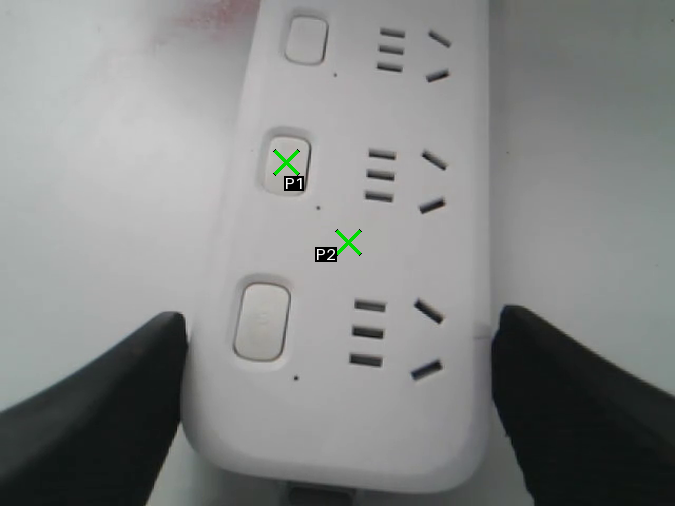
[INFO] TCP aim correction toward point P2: 0.00 m right, 0.03 m up
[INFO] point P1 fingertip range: 0.05 m
